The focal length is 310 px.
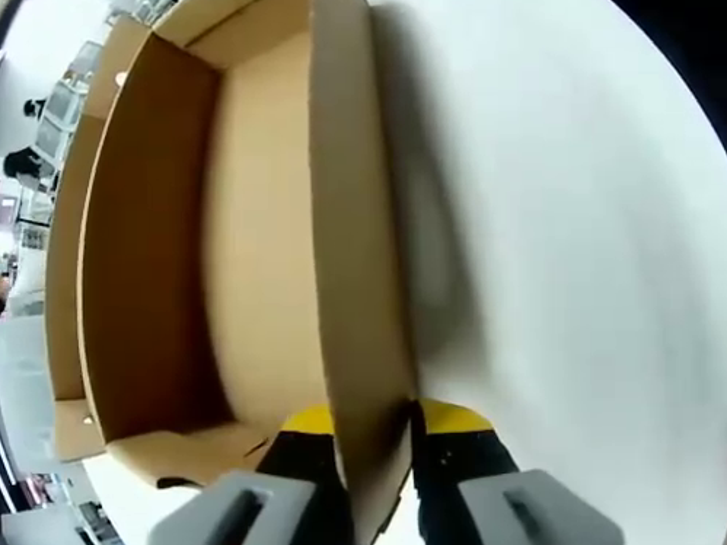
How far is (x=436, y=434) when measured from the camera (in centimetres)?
7.9

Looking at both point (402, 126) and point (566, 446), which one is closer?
point (566, 446)

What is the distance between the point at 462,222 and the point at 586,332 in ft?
0.26

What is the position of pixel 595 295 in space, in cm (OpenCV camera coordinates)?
(10.6, 1.1, 11.2)

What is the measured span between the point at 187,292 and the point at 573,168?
0.24m

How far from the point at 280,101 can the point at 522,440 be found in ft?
0.81

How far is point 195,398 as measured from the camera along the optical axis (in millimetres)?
176

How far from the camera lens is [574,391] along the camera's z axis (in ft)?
0.36

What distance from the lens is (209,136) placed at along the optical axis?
20.6 cm

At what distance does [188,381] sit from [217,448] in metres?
0.07

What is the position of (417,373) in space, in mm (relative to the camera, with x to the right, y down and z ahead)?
(26, 49, 141)

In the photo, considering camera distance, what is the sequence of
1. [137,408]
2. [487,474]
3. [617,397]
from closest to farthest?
1. [487,474]
2. [617,397]
3. [137,408]

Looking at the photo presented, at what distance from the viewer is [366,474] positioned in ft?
0.24

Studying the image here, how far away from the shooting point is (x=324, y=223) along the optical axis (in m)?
0.07

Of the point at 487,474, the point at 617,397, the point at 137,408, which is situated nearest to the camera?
the point at 487,474

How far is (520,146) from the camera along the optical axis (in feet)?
0.43

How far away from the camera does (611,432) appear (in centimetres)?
10.0

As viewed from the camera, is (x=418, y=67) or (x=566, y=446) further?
(x=418, y=67)

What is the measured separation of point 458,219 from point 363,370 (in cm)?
9.0

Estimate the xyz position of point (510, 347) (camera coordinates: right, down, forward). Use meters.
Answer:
(0.066, 0.034, 0.126)

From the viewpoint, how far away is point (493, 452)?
0.07m

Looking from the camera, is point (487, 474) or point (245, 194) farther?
point (245, 194)

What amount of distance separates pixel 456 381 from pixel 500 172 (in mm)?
102
